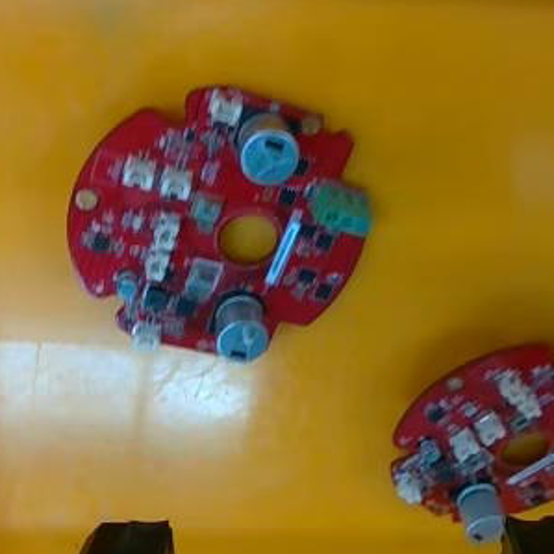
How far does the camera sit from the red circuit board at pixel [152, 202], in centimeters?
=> 21.7 cm
